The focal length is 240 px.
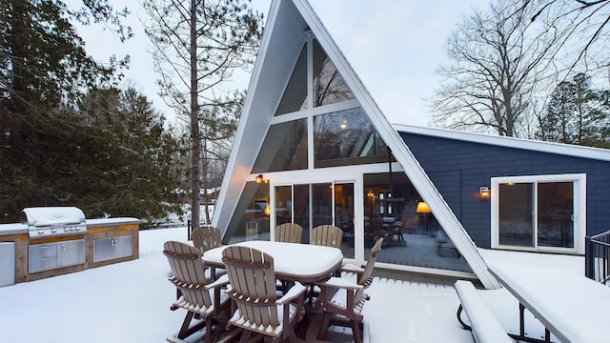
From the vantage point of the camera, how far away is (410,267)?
5.26 m

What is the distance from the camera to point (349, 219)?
19.1 feet

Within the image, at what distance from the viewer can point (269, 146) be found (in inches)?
280

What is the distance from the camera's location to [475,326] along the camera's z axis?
89.9 inches

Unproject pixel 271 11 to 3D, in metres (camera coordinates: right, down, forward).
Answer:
(-0.76, -3.59, 5.49)

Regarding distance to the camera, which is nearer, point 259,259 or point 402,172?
point 259,259

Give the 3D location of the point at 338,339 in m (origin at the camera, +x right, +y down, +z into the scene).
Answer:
(0.40, 2.01, 2.92)

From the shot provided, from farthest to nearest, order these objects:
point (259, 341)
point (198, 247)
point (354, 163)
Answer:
1. point (354, 163)
2. point (198, 247)
3. point (259, 341)

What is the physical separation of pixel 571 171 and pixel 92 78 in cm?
1273

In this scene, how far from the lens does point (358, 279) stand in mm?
3154

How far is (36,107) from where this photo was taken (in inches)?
266

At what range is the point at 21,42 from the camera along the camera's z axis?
625cm

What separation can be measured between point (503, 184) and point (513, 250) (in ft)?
5.22

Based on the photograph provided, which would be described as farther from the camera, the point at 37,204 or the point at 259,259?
the point at 37,204

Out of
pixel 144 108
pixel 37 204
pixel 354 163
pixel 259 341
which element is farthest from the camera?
pixel 144 108

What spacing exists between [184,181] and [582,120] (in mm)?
17615

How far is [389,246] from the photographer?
5.49 m

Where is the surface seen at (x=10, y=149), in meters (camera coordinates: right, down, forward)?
(-8.50, -0.65, 7.07)

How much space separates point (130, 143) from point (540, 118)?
62.1ft

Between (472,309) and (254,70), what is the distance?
5901 millimetres

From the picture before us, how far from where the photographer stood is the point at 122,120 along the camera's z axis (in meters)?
8.37

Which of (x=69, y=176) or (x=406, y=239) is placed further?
(x=69, y=176)

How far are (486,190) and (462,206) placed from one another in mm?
663
